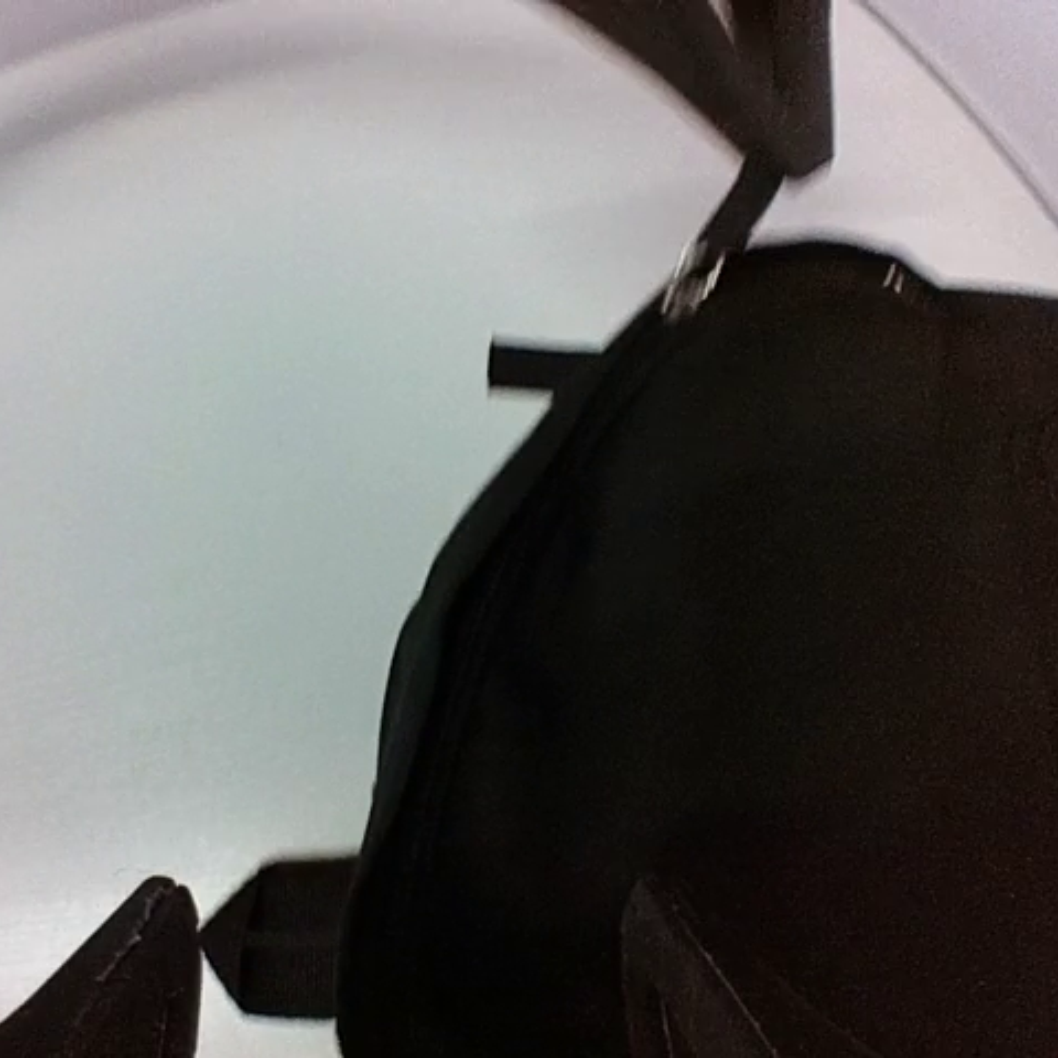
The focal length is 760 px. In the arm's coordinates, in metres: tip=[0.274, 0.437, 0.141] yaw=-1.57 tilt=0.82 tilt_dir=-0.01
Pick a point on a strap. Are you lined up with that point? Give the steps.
Strap: at (270, 946)
Going straight down, the gripper lands at: (422, 849)
Offset right in the image ≈ -0.049 m
Offset up in the image ≈ -0.032 m
Image right, in the arm's axes = (cos(yaw), sin(yaw)) = (cos(-1.57), sin(-1.57)) = (0.001, -1.000)
Image up, in the arm's axes = (-sin(yaw), cos(yaw)) = (1.000, 0.001)
Move = offset right * image right + offset up * image up = -0.049 * (0.001, -1.000) + (-0.032) * (1.000, 0.001) = (-0.032, 0.049) m
Target = tip + move = (0.274, 0.437) + (-0.032, 0.049) = (0.242, 0.486) m
Distance to move = sqrt((-0.032)^2 + 0.049^2) = 0.059 m
Lined up (within 0.02 m)? 0.059 >= 0.02, so no
